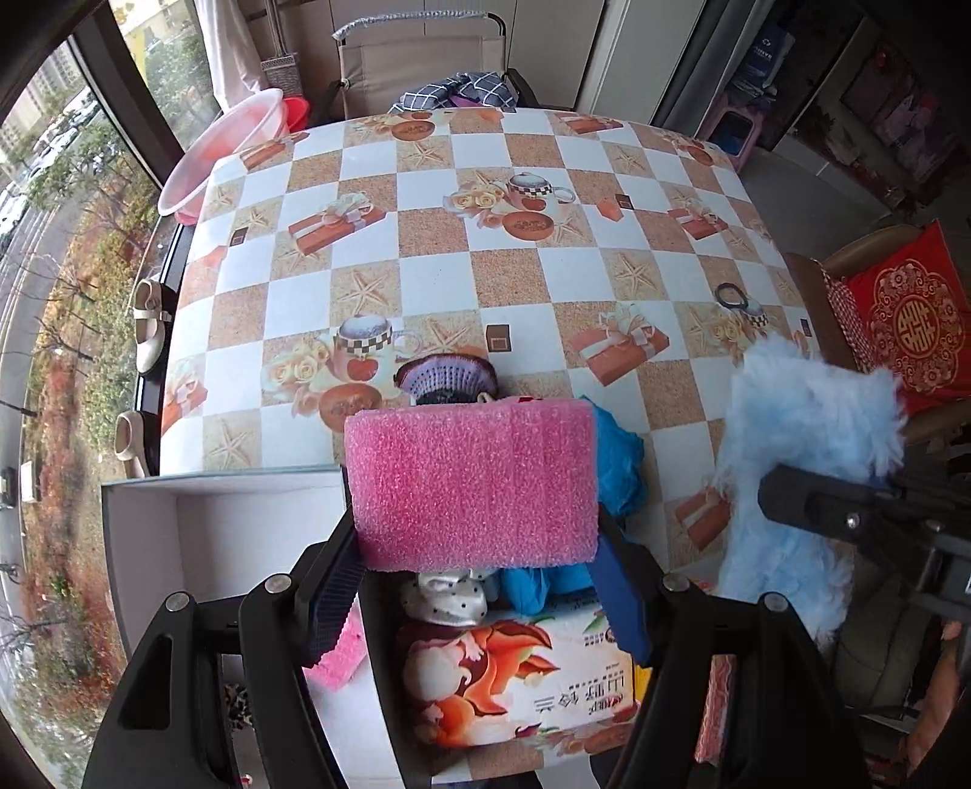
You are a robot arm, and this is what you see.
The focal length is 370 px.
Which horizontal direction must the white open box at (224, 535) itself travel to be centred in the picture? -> right
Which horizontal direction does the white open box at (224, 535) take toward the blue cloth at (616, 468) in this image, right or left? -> right
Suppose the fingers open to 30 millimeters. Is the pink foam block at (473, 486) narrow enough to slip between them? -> No.
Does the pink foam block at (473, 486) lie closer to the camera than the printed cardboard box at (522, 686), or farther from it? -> closer
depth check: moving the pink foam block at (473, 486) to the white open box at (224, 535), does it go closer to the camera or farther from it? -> farther
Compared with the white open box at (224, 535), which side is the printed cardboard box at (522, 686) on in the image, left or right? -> right
